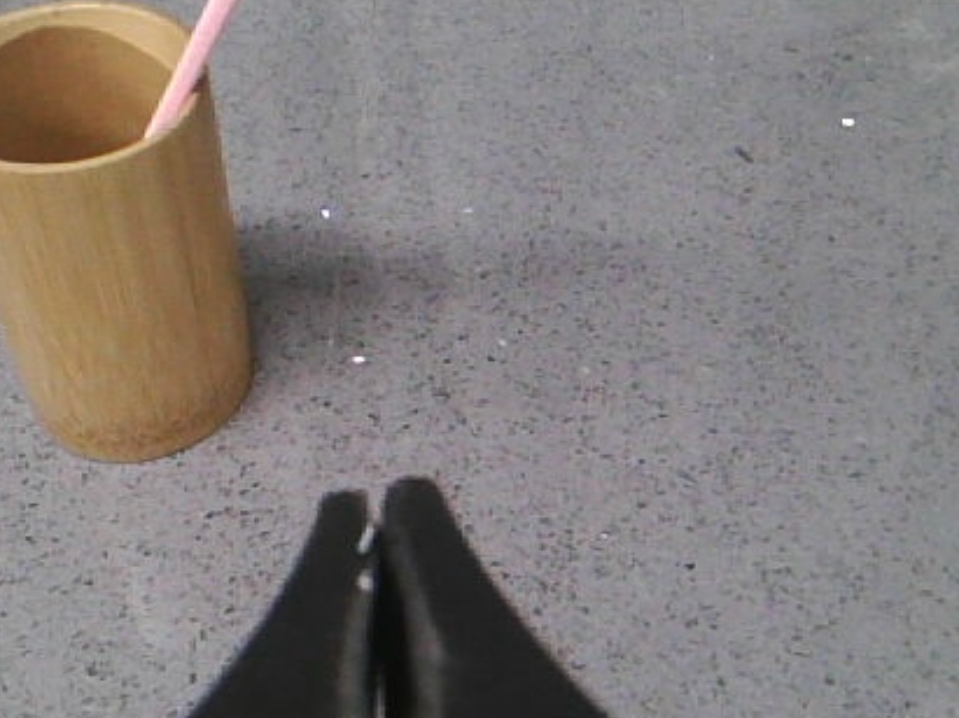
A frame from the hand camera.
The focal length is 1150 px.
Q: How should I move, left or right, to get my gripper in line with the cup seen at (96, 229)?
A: I'd say left.
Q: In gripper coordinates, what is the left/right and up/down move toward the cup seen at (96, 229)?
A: Move 3.1 inches to the left and 1.1 inches down.
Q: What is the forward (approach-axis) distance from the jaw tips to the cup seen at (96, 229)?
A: 7.5 inches ahead.
